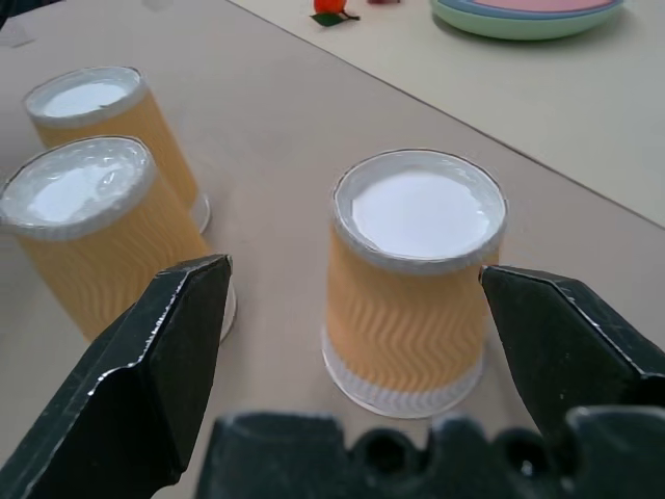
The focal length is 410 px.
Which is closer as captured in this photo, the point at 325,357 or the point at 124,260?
the point at 124,260

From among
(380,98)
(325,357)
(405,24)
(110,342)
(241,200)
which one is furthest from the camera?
(405,24)

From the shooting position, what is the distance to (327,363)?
188mm

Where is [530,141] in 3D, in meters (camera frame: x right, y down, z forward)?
(0.150, -0.079, 0.300)

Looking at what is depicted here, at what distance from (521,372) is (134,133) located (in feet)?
0.650

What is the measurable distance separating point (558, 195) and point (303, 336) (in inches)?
7.29

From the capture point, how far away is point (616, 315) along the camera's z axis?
0.225ft

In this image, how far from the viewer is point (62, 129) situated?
0.188m

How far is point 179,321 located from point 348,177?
0.294 ft

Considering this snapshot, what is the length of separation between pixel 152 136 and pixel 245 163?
9.6 centimetres

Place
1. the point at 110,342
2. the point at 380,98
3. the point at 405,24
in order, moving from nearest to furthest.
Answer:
the point at 110,342, the point at 380,98, the point at 405,24

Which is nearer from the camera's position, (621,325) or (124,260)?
(621,325)

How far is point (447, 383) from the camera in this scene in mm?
155

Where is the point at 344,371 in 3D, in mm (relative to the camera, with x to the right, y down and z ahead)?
(7, 52, 172)

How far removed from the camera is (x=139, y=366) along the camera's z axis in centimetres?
5.7

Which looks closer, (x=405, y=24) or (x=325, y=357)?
(x=325, y=357)

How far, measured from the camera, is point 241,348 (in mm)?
197

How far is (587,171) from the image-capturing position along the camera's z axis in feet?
0.898

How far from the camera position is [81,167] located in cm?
15.7

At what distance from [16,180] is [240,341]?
113 millimetres

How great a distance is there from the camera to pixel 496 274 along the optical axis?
0.316 feet

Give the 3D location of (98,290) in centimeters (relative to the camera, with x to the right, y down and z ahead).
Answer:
(-8.5, 1.6, 15.2)

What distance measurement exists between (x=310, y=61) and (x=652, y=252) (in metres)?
0.338
